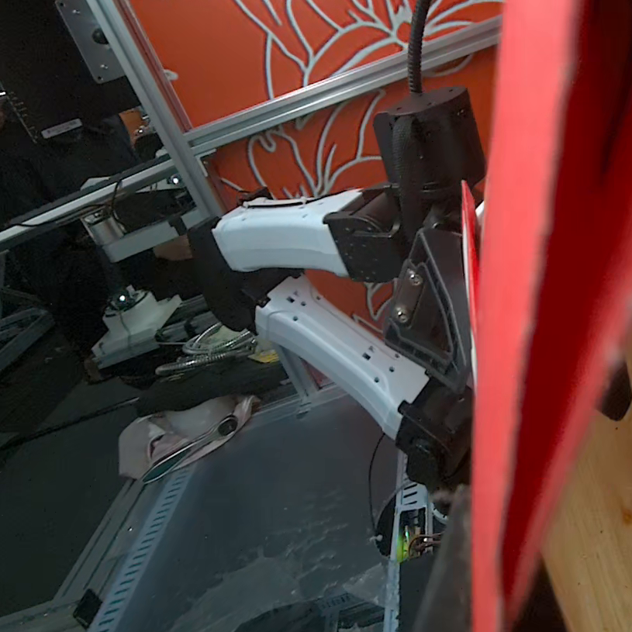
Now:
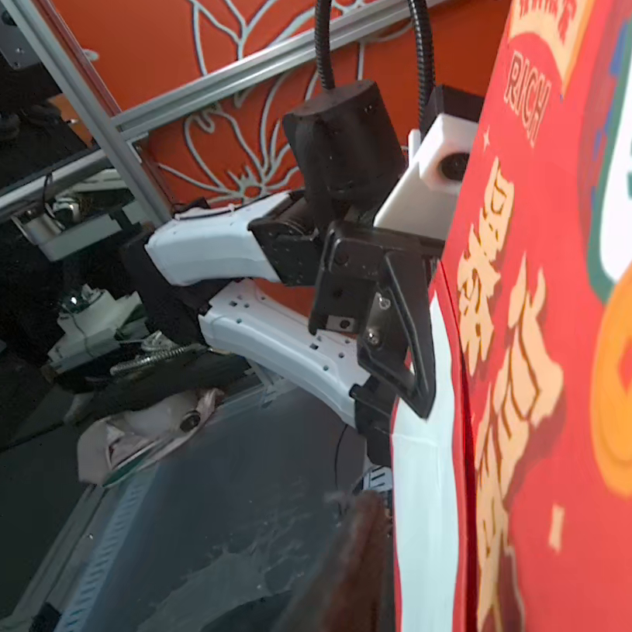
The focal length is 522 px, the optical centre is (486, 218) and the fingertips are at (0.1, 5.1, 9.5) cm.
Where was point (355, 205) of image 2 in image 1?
[436, 206]
